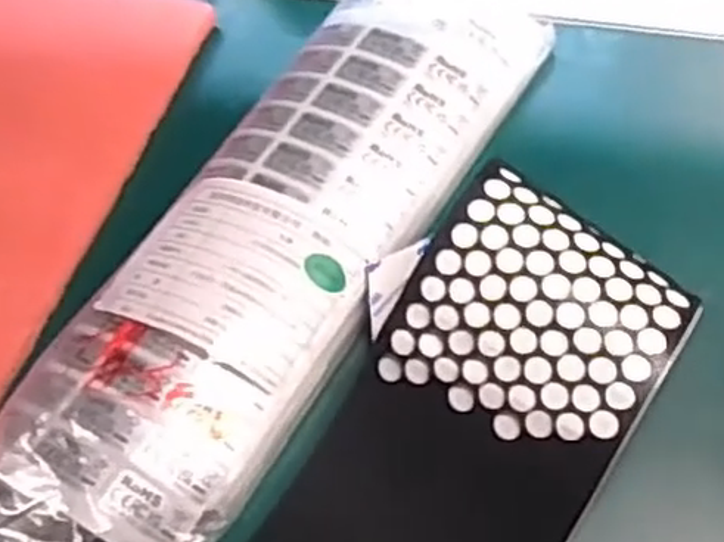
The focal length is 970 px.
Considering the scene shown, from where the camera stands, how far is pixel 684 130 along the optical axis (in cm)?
45.6

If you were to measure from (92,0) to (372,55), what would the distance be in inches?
6.67

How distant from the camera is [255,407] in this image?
374 mm

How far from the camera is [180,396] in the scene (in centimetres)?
36.7

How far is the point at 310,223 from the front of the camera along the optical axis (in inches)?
15.75

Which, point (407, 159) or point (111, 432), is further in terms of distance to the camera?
point (407, 159)

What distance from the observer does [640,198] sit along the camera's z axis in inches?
17.63

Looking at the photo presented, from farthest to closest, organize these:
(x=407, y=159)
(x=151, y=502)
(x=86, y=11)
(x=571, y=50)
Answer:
(x=86, y=11) → (x=571, y=50) → (x=407, y=159) → (x=151, y=502)

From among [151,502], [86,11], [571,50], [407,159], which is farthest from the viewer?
[86,11]

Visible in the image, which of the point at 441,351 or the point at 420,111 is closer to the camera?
the point at 441,351

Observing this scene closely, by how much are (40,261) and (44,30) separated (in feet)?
0.469

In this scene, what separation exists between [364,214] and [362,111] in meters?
0.053

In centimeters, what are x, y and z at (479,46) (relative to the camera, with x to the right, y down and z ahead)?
(5.5, -10.4, 45.2)

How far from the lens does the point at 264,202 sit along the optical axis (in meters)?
0.407

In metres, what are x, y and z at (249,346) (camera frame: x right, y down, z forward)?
(-0.043, 0.029, 0.378)

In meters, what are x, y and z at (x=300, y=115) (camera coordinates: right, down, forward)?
(-0.027, -0.069, 0.436)

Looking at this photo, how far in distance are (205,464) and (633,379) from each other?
0.160m

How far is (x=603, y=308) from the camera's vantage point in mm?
352

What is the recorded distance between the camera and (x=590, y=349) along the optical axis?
1.137 ft

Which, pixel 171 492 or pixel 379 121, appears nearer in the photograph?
pixel 171 492

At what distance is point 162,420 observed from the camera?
0.365 meters

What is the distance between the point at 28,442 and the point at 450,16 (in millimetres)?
263

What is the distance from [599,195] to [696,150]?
52 millimetres
